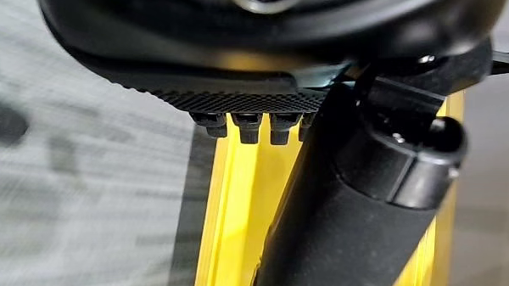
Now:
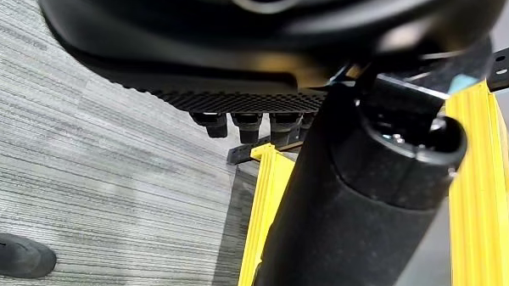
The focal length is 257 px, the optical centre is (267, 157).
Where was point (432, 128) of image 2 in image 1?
on the gripper
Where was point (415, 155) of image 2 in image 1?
on the gripper
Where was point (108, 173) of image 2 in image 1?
hidden
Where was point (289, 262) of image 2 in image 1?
on the gripper
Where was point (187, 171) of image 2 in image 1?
hidden
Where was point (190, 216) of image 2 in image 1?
hidden
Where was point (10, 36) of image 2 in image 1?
out of view
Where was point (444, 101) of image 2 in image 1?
on the gripper
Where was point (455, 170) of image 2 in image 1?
on the gripper
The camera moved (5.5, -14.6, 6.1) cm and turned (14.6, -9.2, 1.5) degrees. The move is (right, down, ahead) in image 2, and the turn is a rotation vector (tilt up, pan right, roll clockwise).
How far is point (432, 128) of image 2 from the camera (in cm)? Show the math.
In image 1: it moves with the camera, so can't triangulate
Depth ≈ 5.7 cm
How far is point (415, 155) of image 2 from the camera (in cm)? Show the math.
In image 1: it moves with the camera, so can't triangulate
Depth ≈ 5.0 cm
